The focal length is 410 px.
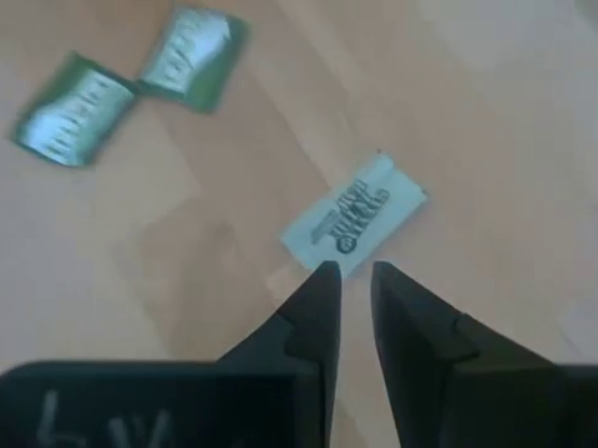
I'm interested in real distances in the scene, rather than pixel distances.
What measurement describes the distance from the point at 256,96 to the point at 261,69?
15mm

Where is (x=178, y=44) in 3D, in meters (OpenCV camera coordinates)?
(-0.058, -0.087, 0.196)

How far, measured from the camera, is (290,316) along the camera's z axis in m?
0.075

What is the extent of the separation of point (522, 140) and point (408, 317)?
14.8 centimetres

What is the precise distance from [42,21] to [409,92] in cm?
18.4

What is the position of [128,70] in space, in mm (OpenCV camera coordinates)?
(-81, -74, 196)

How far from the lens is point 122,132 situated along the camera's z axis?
0.188 metres

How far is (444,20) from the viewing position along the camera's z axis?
0.201 m

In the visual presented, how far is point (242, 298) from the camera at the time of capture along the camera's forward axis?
0.169 metres

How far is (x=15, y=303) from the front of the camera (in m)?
0.170

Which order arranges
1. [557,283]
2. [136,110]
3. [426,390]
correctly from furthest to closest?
[136,110] → [557,283] → [426,390]

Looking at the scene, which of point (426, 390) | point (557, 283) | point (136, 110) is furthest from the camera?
point (136, 110)

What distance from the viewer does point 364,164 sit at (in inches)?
7.19

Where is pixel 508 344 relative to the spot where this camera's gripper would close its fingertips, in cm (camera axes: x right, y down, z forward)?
(2.0, 0.1, -4.4)

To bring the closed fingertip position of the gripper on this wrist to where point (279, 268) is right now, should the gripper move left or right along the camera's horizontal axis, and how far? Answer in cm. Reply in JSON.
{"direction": "left", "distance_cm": 2.3}

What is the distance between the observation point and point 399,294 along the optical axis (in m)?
0.085

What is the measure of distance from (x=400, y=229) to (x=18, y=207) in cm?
16.8

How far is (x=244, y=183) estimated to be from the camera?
0.595 ft

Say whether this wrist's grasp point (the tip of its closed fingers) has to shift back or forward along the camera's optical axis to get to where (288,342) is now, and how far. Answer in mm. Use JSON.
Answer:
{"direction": "back", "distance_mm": 44}

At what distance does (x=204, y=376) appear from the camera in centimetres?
3.4

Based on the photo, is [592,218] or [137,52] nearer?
[592,218]

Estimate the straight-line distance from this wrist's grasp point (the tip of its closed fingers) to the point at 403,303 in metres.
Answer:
0.029

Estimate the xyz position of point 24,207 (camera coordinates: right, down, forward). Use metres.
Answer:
(-0.120, -0.007, 0.180)

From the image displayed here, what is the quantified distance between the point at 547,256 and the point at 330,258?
0.309 feet

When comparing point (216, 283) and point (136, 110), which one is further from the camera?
point (136, 110)

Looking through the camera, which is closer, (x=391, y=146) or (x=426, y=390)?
(x=426, y=390)

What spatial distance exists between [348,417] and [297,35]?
6.91 inches
